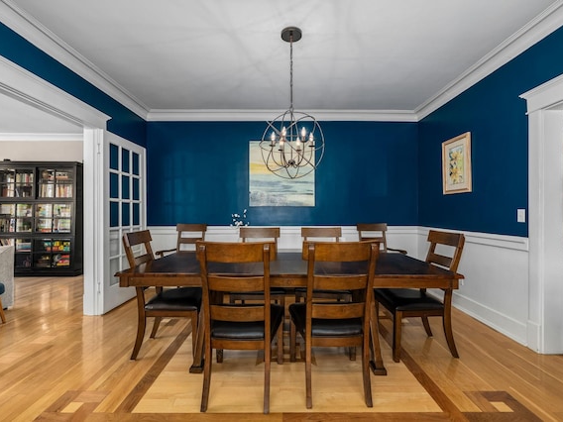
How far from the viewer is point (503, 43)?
2.82 meters

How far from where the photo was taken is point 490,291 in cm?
319

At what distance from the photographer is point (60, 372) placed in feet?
7.25

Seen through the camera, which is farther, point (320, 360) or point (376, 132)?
point (376, 132)

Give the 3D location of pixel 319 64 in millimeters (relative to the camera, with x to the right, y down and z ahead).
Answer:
(398, -1533, 3220)

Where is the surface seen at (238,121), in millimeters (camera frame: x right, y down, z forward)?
(-668, -1384, 4730)

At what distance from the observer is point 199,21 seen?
2.48 meters

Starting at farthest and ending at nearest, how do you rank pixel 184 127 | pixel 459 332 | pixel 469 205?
pixel 184 127 → pixel 469 205 → pixel 459 332

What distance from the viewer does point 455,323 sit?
324 cm

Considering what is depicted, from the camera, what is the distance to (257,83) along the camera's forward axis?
3.69 metres

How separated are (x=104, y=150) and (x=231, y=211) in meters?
1.88

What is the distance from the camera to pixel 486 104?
324cm

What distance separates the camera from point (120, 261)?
394 centimetres

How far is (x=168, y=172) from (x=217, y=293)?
298 cm

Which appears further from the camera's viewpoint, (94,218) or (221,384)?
(94,218)

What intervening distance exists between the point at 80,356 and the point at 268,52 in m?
3.13

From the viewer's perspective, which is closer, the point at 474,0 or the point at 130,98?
the point at 474,0

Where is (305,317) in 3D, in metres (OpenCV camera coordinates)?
(0.15, 0.67, 1.93)

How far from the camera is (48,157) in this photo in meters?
5.98

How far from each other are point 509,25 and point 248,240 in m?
3.53

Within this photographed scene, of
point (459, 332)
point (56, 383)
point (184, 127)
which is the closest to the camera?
point (56, 383)

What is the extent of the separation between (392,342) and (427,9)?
8.93 feet

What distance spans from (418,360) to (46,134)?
280 inches
